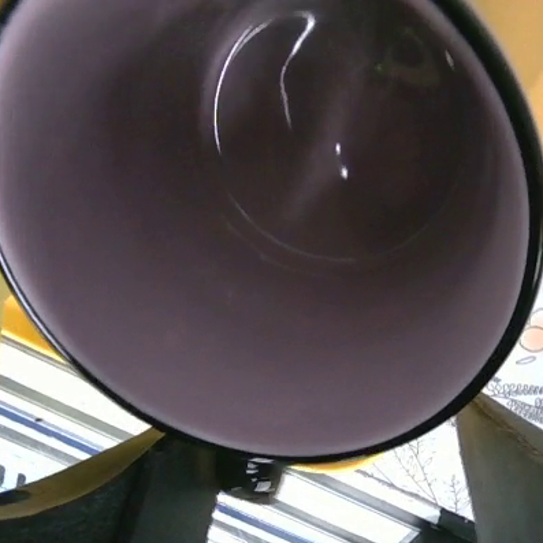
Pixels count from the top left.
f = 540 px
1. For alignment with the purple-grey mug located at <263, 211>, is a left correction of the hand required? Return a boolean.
true
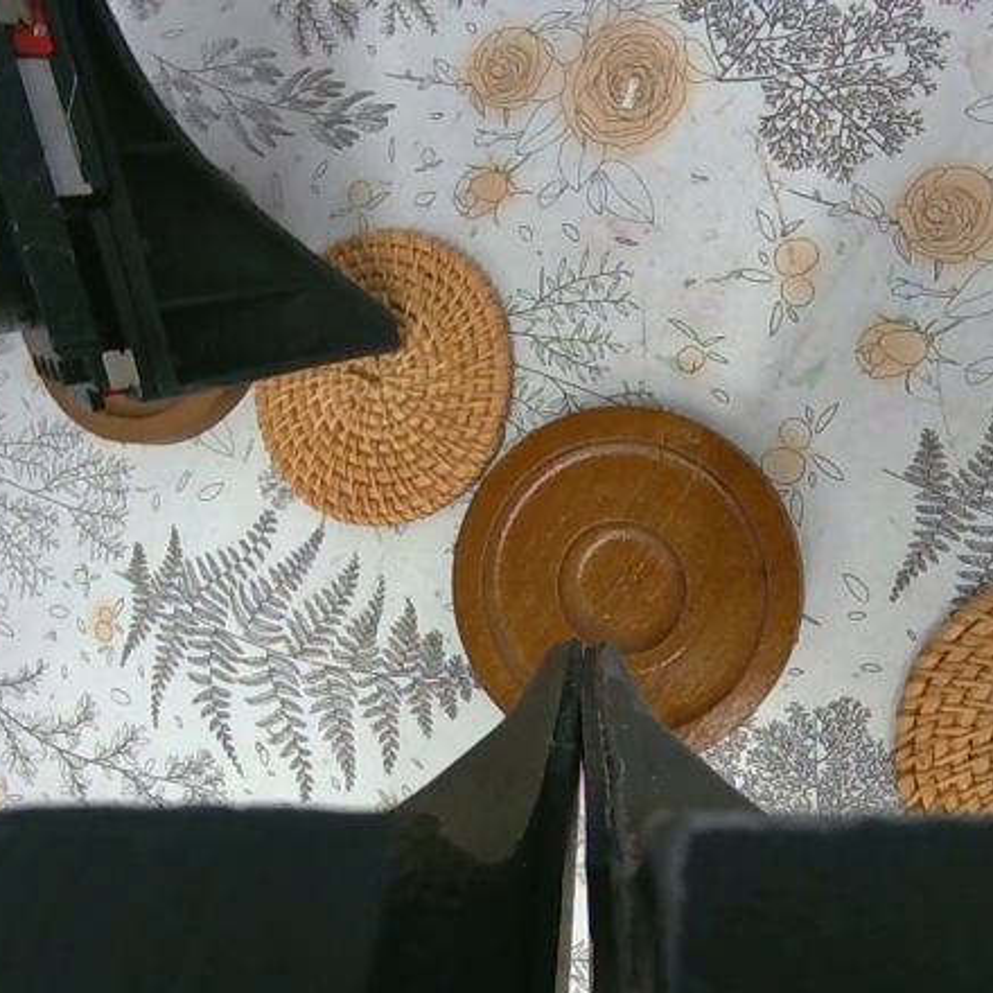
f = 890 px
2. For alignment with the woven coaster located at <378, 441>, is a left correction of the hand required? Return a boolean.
true
